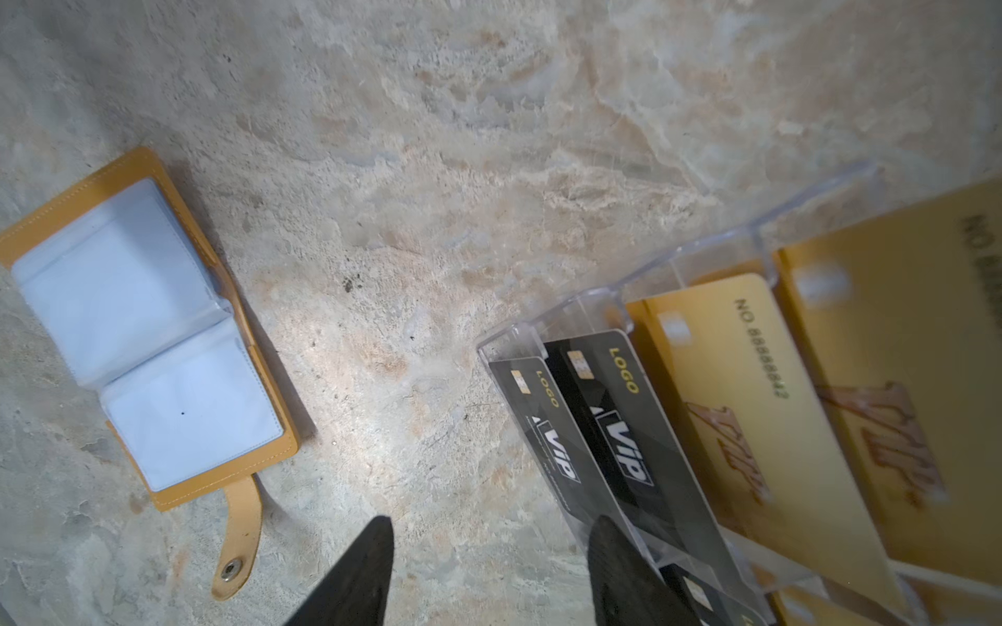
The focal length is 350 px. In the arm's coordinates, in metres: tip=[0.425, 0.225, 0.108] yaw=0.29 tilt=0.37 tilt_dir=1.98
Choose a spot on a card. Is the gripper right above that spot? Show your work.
Card: at (889, 288)
Going straight down, the gripper lands at: (495, 412)
Offset right in the picture ≈ 0.079 m
Offset up in the picture ≈ 0.062 m
Picture right, in the arm's axes = (cos(yaw), sin(yaw)) = (cos(0.29), sin(0.29)) = (0.958, 0.286)
Picture up, in the arm's axes = (-sin(yaw), cos(yaw)) = (-0.286, 0.958)
Move = offset right * picture right + offset up * picture up = 0.079 * (0.958, 0.286) + 0.062 * (-0.286, 0.958) = (0.058, 0.082) m
New position = tip + move = (0.425, 0.225) + (0.058, 0.082) = (0.483, 0.307) m
Length of the move = sqrt(0.058^2 + 0.082^2) = 0.100 m
Lined up (within 0.02 m)? 0.100 >= 0.02, so no
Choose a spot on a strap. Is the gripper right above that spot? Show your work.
Strap: at (238, 553)
Going straight down, the gripper lands at: (495, 412)
Offset right in the picture ≈ -0.144 m
Offset up in the picture ≈ -0.077 m
Picture right, in the arm's axes = (cos(yaw), sin(yaw)) = (cos(0.29), sin(0.29)) = (0.958, 0.286)
Picture up, in the arm's axes = (-sin(yaw), cos(yaw)) = (-0.286, 0.958)
Move = offset right * picture right + offset up * picture up = -0.144 * (0.958, 0.286) + (-0.077) * (-0.286, 0.958) = (-0.116, -0.115) m
New position = tip + move = (0.425, 0.225) + (-0.116, -0.115) = (0.309, 0.110) m
Length of the move = sqrt((-0.116)^2 + (-0.115)^2) = 0.163 m
Lined up (within 0.02 m)? 0.163 >= 0.02, so no
